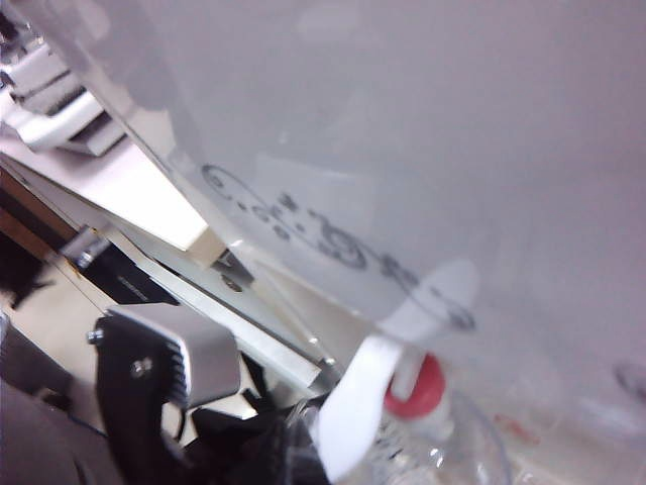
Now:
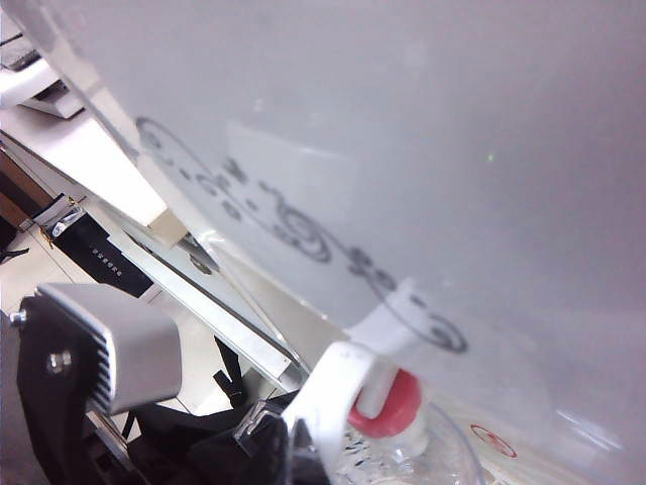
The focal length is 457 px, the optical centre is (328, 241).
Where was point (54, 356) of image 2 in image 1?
[137, 362]
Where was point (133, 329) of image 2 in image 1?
[199, 337]
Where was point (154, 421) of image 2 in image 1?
[211, 421]
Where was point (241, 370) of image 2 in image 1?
[268, 385]
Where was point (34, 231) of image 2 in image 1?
[59, 262]
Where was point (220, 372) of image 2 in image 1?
[248, 389]
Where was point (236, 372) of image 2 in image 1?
[263, 388]
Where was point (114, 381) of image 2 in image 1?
[189, 380]
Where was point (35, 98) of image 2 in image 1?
[69, 140]
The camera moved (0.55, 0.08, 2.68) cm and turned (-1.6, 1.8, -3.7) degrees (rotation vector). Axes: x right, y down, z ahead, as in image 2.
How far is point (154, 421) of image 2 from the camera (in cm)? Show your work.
Match in image 1: (211, 421)
Lens distortion: small
Without the rotation = (211, 421) rotated by (1.6, -1.8, 3.7) degrees = (186, 400)
Disparity in x = 186 - 154 = 32 px
Pixels from centre = 186 - 328 = -142 px
Depth = (focal length * move right - pixels from centre * move ahead) / disparity = (457 * 0.55 - (-142) * 2.68) / 32 = (251.35 - (-380.56)) / 32 = 631.91 / 32 = 19.7 cm
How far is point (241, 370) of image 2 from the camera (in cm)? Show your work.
Match in image 1: (268, 385)
Lens distortion: small
Without the rotation = (268, 385) rotated by (1.6, -1.8, 3.7) degrees = (245, 367)
Disparity in x = 245 - 241 = 4 px, too small to triangulate
Depth by eye ≈ 115.6 cm
